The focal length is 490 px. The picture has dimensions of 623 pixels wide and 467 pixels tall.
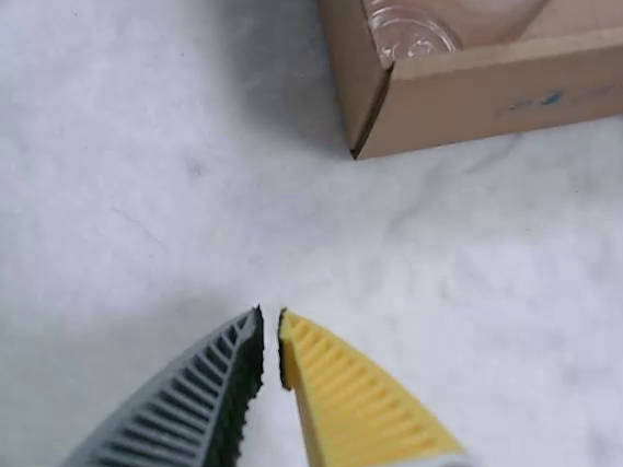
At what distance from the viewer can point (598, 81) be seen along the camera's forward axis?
12.7cm

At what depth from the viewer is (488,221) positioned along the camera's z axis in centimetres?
15.7

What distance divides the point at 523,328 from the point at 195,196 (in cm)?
10.7

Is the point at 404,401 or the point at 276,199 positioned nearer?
the point at 404,401

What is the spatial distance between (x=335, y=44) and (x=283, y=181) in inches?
1.69

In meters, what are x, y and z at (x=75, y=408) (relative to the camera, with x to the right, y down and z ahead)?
(-0.066, 0.049, 0.137)

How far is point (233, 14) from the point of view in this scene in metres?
0.162

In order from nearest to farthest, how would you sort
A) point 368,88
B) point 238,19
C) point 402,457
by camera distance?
point 402,457 → point 368,88 → point 238,19

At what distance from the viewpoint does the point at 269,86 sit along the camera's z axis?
0.520 ft

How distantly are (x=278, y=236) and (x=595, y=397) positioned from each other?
0.106m

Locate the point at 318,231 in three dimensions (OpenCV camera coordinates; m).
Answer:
(0.002, -0.001, 0.152)

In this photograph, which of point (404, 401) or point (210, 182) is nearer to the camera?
point (404, 401)

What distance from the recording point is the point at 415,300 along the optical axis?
0.151 meters

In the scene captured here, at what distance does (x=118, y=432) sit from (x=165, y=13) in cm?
13.1

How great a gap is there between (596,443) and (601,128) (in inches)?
3.88

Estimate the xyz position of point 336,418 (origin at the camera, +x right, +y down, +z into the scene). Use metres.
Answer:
(0.005, 0.034, 0.092)

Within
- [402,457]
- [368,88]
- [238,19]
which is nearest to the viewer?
[402,457]

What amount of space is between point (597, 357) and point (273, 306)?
0.325 feet

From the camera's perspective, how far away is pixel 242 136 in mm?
155

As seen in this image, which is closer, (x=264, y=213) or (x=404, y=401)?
(x=404, y=401)

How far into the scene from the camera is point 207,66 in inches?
6.22

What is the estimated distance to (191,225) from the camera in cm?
14.9

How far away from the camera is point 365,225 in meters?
0.153
